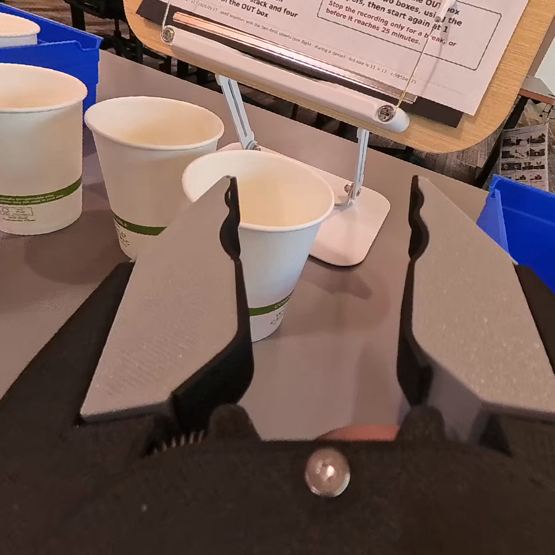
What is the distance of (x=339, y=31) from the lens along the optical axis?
0.827ft

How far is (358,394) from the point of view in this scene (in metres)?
0.261

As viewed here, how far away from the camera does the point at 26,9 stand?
352.8 centimetres

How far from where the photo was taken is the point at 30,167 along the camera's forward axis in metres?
0.279

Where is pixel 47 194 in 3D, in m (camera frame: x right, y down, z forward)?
(-0.169, -0.067, 0.301)

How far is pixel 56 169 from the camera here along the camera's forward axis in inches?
11.46

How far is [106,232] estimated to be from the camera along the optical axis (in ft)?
1.106

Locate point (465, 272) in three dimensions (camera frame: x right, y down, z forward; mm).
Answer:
(44, -2, 84)

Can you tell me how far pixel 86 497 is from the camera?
6.0cm

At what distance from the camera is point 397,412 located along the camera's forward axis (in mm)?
254

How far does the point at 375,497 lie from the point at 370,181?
0.476 meters

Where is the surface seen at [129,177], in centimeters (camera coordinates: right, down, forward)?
(-9.5, -6.9, 25.5)

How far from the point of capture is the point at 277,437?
23.6 centimetres

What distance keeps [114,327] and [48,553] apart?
0.037 metres

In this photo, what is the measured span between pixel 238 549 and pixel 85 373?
0.041 metres

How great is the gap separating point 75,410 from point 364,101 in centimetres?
24.3

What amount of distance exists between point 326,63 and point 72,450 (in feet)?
0.917

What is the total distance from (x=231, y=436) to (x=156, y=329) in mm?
28
